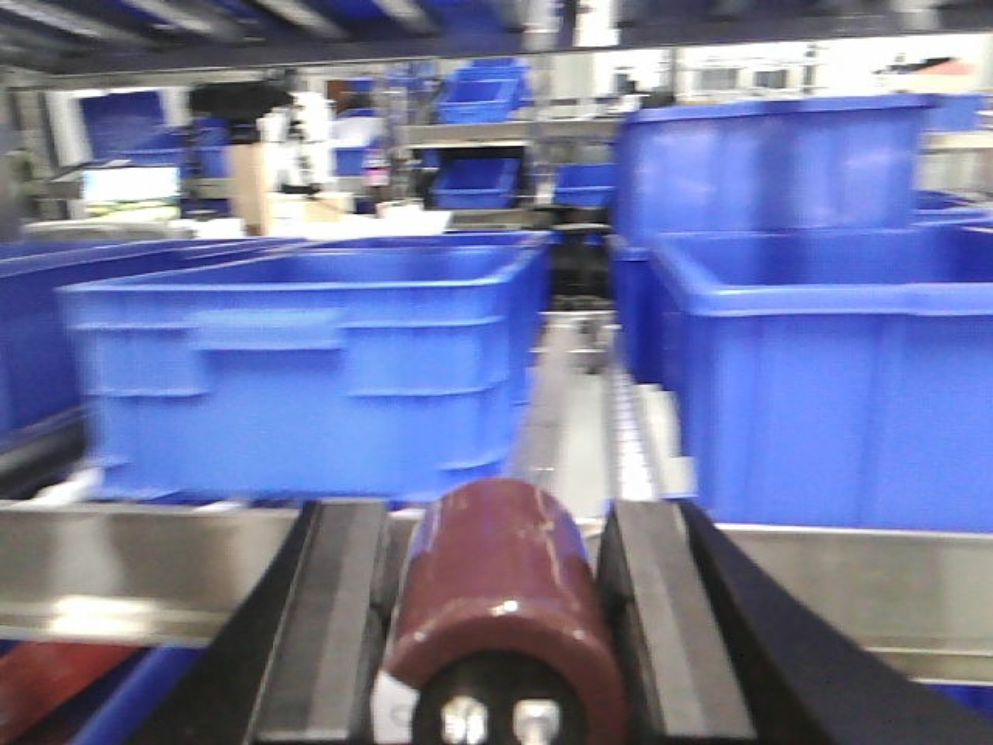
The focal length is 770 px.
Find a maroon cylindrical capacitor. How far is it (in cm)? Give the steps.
Location: (498, 615)
Edges: (398, 608), (599, 612)
Size in the image = sqrt((599 - 398)^2 + (612 - 608)^2) = 201 px
True size ≈ 2.5 cm
Distance from the camera = focal length * true size / size in the image = 770 * 2.5 / 201 = 9.6 cm
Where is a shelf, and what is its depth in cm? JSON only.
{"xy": [140, 568], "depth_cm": 53.7}
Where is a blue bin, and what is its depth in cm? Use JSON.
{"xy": [311, 373], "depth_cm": 53.1}
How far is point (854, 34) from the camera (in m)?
1.064
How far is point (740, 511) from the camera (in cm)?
49.2
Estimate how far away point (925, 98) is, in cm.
82.7
